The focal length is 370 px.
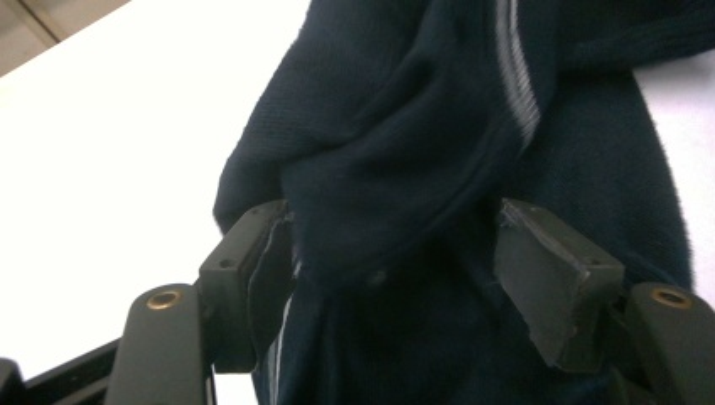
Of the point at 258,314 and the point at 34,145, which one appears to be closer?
the point at 258,314

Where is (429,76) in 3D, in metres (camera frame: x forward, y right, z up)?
(0.099, 0.020, 0.034)

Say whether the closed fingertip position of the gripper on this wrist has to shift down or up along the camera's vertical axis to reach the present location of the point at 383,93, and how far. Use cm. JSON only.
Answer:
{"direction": "up", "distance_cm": 3.6}

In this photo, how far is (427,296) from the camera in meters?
0.12

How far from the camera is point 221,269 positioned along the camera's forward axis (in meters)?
0.07

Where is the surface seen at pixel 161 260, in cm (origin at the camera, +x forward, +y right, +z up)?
(17.4, -9.4, -2.8)

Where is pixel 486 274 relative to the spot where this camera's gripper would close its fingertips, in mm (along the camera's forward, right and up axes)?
(8, 32, -17)

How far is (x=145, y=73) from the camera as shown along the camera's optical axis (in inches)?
10.50

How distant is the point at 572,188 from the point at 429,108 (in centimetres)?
8.1

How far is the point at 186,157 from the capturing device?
211 millimetres

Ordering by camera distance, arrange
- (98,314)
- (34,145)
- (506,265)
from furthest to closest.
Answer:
(34,145) > (98,314) > (506,265)

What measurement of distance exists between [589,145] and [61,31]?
59.65 inches

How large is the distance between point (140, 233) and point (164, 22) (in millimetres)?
212

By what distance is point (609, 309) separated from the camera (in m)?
0.07

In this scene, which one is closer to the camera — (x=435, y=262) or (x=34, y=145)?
(x=435, y=262)

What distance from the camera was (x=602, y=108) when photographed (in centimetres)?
16.6

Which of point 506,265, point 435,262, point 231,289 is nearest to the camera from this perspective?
point 231,289

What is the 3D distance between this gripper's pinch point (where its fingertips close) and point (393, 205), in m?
0.01

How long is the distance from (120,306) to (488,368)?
157 mm

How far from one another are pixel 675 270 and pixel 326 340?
0.390ft

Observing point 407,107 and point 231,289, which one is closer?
point 231,289

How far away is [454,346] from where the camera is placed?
11.1cm

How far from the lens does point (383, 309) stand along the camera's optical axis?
0.12 meters

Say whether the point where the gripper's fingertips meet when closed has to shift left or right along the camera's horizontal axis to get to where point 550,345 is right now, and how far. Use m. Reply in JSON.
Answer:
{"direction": "right", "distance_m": 0.029}

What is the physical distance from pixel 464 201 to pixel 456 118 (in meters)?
0.02

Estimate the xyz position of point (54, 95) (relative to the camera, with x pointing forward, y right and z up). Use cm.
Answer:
(26.9, -22.4, 7.9)

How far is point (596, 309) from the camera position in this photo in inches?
2.65
